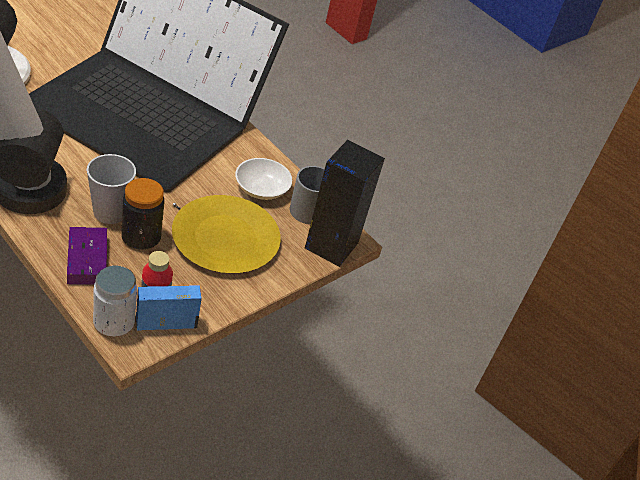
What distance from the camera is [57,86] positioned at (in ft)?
5.70

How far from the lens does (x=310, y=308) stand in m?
2.40

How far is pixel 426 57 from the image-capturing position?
3.35m

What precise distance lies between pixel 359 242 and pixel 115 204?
1.394 ft

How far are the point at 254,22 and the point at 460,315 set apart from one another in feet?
3.63

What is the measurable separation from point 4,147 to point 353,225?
563mm

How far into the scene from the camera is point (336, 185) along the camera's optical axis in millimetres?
1456

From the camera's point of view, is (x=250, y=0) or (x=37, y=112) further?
(x=250, y=0)

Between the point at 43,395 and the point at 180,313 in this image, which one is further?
the point at 43,395

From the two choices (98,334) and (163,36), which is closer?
(98,334)

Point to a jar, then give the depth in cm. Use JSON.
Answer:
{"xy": [114, 301], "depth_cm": 131.4}

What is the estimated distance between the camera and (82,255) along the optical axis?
144.0 centimetres

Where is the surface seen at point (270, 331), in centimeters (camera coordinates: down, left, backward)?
(23.2, 12.6, -232.3)

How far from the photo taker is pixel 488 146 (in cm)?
304.3

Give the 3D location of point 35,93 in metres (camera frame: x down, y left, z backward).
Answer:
(-0.274, 0.531, -1.711)

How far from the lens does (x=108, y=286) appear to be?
1.31 m

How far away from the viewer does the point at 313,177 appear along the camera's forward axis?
1629mm

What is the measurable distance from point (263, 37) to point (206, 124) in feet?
0.64
